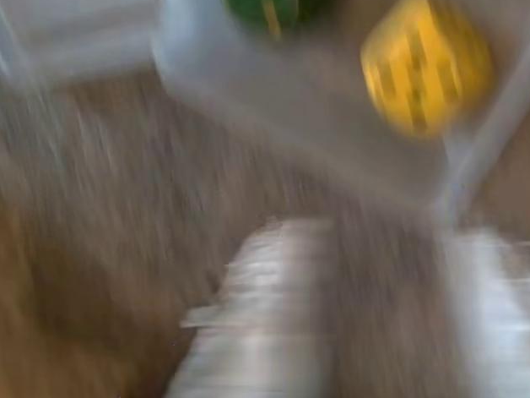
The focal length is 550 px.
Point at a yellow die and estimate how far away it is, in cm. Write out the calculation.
Position in the image: (428, 71)
Opposite edges: (382, 115), (467, 20)
Span in pixels = sqrt((467 - 382)^2 + (115 - 20)^2) = 127 px
Physical span: about 7.3 cm
Distance = focal length * physical span / span in pixels = 550 * 7.3 / 127 = 31.6 cm
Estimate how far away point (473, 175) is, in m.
0.367
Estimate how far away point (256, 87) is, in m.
0.397
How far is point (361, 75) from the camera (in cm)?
35.9
